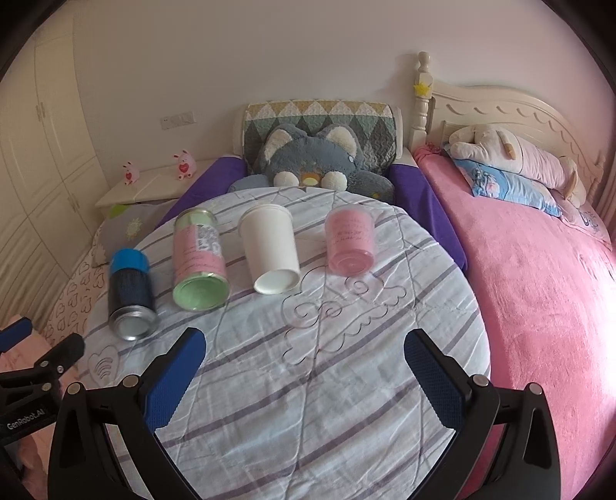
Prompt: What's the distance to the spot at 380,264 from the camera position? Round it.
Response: About 0.29 m

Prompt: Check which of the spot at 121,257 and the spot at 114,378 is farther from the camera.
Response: The spot at 121,257

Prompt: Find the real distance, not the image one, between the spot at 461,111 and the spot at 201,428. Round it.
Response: About 1.35 m

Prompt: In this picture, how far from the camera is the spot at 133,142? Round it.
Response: About 1.14 m

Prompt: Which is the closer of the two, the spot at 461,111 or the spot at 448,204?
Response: The spot at 448,204

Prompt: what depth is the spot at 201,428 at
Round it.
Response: About 0.17 m

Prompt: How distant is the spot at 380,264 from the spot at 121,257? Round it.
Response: About 0.34 m

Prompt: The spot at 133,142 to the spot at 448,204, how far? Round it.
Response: About 1.81 m

